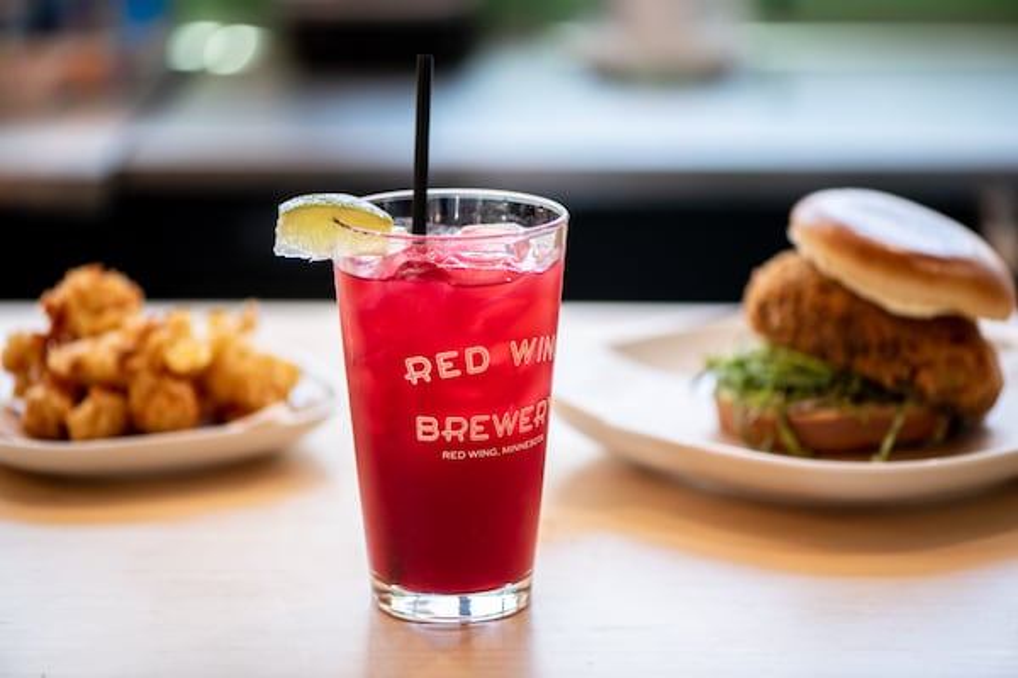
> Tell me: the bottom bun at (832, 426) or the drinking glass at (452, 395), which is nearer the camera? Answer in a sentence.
Of the bottom bun at (832, 426) and the drinking glass at (452, 395), the camera is closer to the drinking glass.
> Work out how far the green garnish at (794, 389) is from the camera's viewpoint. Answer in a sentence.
The camera is separated from the green garnish at (794, 389) by 1.101 m.
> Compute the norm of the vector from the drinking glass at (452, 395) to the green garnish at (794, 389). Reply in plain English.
Straight-line distance, the drinking glass at (452, 395) to the green garnish at (794, 389): 0.257 m.
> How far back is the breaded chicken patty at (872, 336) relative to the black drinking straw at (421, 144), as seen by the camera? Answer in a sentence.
Seen from the camera, the breaded chicken patty at (872, 336) lies further off than the black drinking straw at (421, 144) by about 0.214 m.
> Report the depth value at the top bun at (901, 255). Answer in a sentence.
From the lens, the top bun at (901, 255) is about 1.059 m away.
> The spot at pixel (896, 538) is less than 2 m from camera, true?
yep
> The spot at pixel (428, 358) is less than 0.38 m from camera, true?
nope
